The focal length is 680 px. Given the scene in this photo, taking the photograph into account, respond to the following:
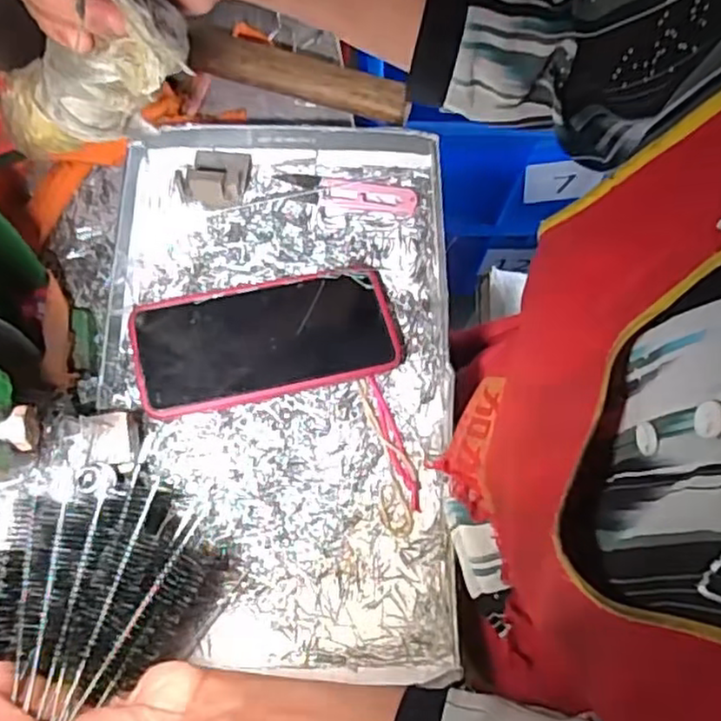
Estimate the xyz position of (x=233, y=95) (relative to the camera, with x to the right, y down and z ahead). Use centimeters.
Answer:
(-9.6, -20.0, 51.2)

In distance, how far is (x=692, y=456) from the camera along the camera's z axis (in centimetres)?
23.7

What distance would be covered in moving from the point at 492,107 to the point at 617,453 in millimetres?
204

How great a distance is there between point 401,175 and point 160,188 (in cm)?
17.3

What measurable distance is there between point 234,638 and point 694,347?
11.49 inches

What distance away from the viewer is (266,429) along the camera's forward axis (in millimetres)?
421

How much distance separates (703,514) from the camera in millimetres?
224

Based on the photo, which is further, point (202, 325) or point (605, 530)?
point (202, 325)

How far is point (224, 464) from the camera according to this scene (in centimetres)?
40.9

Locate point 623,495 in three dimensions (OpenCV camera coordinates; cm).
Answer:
(10.5, 5.4, 27.3)

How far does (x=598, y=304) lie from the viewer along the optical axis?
0.29 meters

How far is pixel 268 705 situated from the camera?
0.940 ft

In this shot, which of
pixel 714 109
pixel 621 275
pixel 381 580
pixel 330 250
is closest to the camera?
pixel 714 109

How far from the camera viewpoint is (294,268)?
1.514ft

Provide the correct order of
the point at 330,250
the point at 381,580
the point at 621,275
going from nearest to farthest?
the point at 621,275 → the point at 381,580 → the point at 330,250

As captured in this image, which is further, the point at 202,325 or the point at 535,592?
the point at 202,325

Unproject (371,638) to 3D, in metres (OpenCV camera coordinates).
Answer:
(0.006, 0.161, 0.394)

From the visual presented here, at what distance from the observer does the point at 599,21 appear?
1.046 ft

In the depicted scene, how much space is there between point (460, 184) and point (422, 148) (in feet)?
1.43

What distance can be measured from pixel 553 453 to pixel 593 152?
7.27 inches

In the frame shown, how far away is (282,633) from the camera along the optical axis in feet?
1.29

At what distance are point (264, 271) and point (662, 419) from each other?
282 mm

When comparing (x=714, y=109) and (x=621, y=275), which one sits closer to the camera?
(x=714, y=109)
